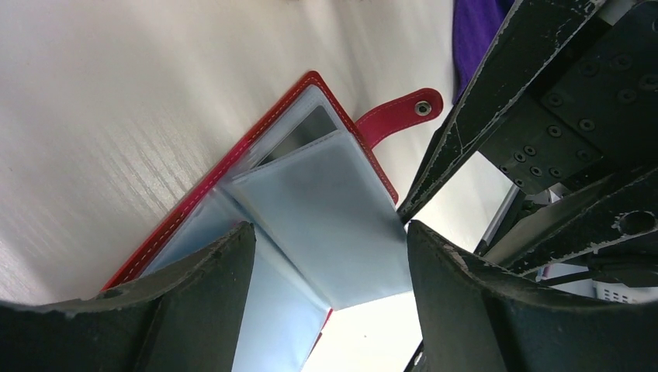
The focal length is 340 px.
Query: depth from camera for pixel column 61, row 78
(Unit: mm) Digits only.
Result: 110
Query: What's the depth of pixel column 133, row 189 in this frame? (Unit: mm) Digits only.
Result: 124
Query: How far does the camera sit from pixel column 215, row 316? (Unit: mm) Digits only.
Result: 97
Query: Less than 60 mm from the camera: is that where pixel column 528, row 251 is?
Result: No.
